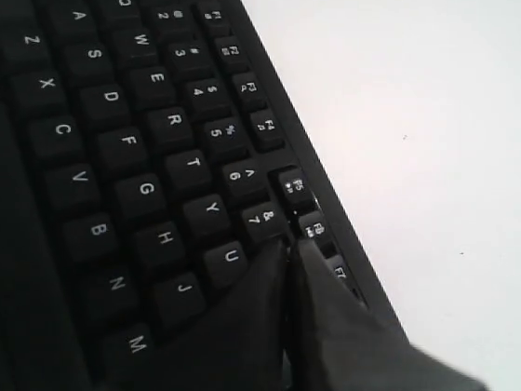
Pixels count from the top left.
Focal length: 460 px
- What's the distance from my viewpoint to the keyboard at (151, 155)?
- 0.168 metres
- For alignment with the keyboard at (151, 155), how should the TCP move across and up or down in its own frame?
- 0.049 metres to the left; 0.019 metres up
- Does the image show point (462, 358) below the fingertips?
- yes
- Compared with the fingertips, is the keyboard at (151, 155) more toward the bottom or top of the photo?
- top
